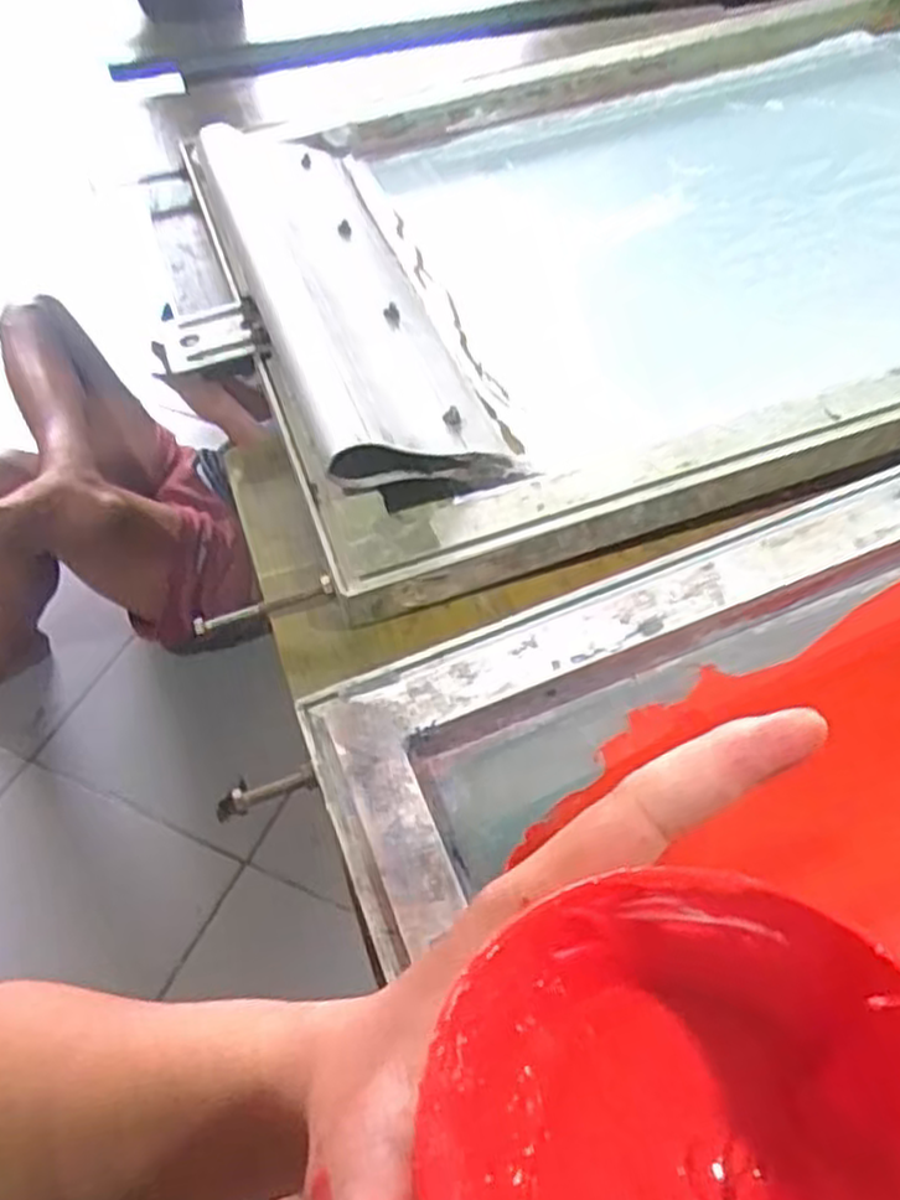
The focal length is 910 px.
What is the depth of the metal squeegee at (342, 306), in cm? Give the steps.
Edges: (203, 129), (527, 474)
True size ≈ 28.3 cm
Size in pixels = √((527 - 203)² + (474 - 129)²) = 473 px
Depth = focal length × true size / size in pixels = 910 × 28.3 / 473 = 54.4 cm
